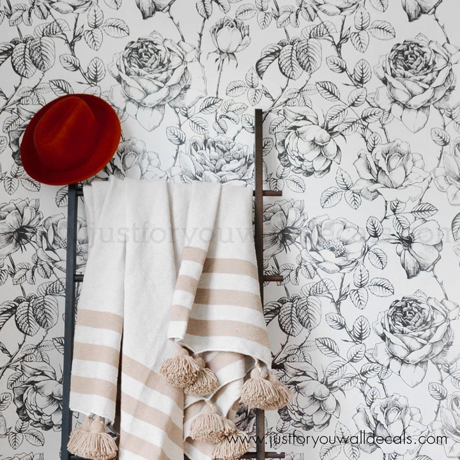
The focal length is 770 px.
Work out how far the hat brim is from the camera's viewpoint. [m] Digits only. 2.28
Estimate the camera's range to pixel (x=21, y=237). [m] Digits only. 2.37
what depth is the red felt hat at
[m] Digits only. 2.24
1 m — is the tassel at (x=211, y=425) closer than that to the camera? Nope.
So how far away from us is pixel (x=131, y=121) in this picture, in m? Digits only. 2.42
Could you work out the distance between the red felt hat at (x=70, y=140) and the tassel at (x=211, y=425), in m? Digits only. 0.90
